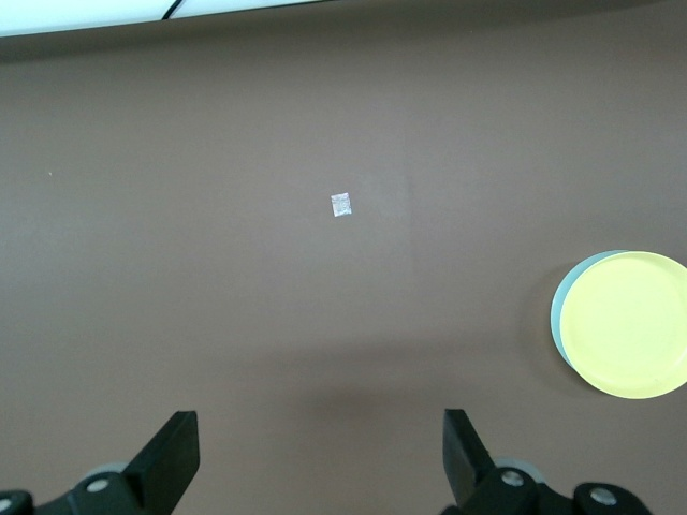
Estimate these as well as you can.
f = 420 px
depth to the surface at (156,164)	57.9 cm
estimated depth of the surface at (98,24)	58.6 cm
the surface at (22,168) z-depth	59.1 cm
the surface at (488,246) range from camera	55.4 cm
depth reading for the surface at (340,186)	56.4 cm
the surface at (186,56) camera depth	57.5 cm
